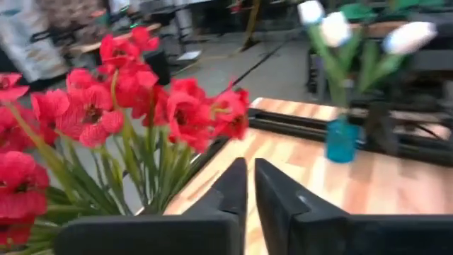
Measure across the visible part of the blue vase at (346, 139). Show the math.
Real span ≈ 7.6 cm
Endpoints: (326, 137), (359, 141)
Span in pixels = √((359 − 326)² + (141 − 137)²) = 33 px
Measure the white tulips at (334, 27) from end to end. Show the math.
Real span ≈ 4.6 cm
Endpoints: (328, 15), (342, 44)
Span in pixels = √((342 − 328)² + (44 − 15)²) = 32 px
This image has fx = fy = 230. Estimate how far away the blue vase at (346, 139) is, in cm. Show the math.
Distance = focal length × real span ÷ span in pixels = 230 × 7.6 ÷ 33 = 53.0 cm
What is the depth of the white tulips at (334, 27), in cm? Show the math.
Distance = focal length × real span ÷ span in pixels = 230 × 4.6 ÷ 32 = 33.1 cm
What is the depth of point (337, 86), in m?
0.39
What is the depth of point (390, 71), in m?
0.34
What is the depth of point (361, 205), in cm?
42.2
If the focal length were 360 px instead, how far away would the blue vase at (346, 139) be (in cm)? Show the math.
Distance = focal length × real span ÷ span in pixels = 360 × 7.6 ÷ 33 = 82.9 cm
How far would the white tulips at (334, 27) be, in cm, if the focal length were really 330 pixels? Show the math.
Distance = focal length × real span ÷ span in pixels = 330 × 4.6 ÷ 32 = 47.4 cm
